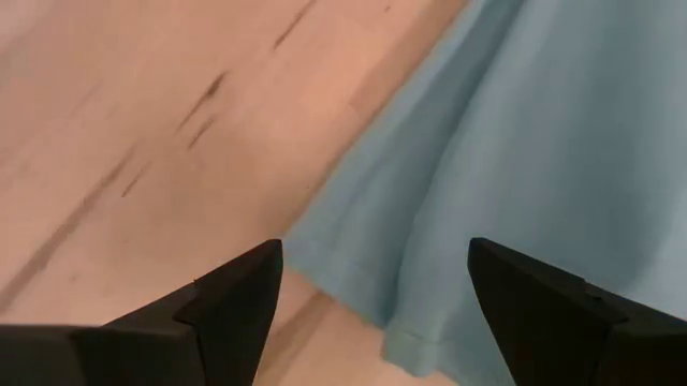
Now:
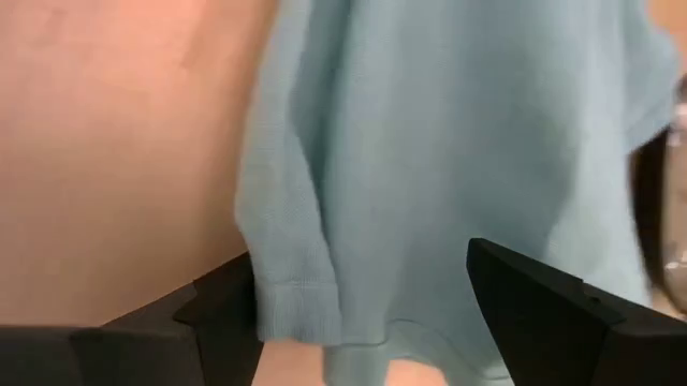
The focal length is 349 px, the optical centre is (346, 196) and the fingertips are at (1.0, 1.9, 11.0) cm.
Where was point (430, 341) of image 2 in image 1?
[478, 371]
